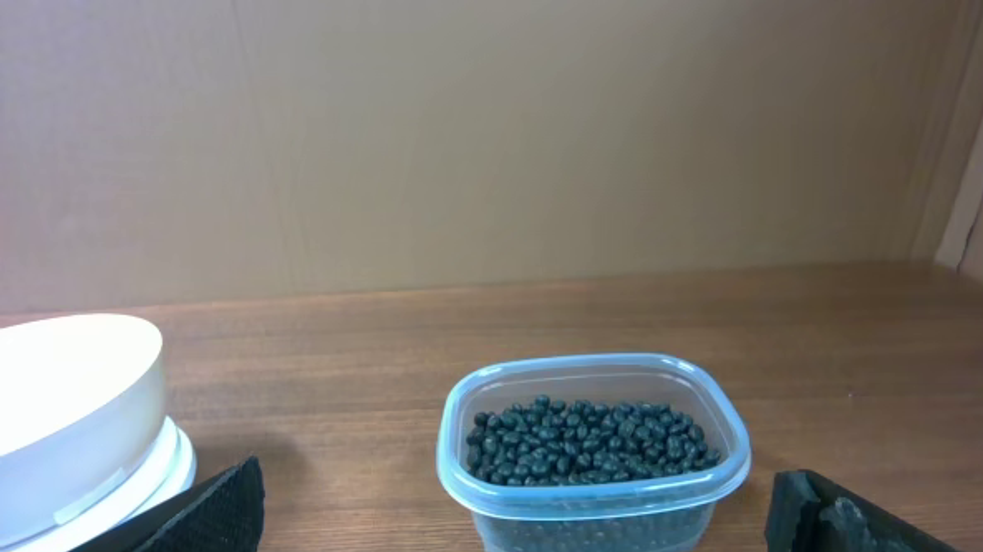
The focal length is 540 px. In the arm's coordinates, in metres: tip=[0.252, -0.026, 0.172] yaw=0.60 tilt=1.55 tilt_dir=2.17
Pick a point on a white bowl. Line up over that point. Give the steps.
White bowl: at (83, 382)
Where the gripper would land: below the picture
Offset right in the picture ~ -0.310 m
Offset up in the picture ~ 0.232 m
Picture right, in the arm's axes = (cos(yaw), sin(yaw)) = (cos(0.60), sin(0.60)) = (0.825, 0.565)
Picture up, in the arm's axes = (-sin(yaw), cos(yaw)) = (-0.565, 0.825)
Move = offset right * picture right + offset up * picture up = -0.310 * (0.825, 0.565) + 0.232 * (-0.565, 0.825) = (-0.387, 0.016) m
Target = tip + move = (0.252, -0.026) + (-0.387, 0.016) = (-0.135, -0.010) m
Distance to move = sqrt((-0.387)**2 + 0.016**2) = 0.387 m
Lined up before the move (within 0.02 m)? 0.387 >= 0.02, so no
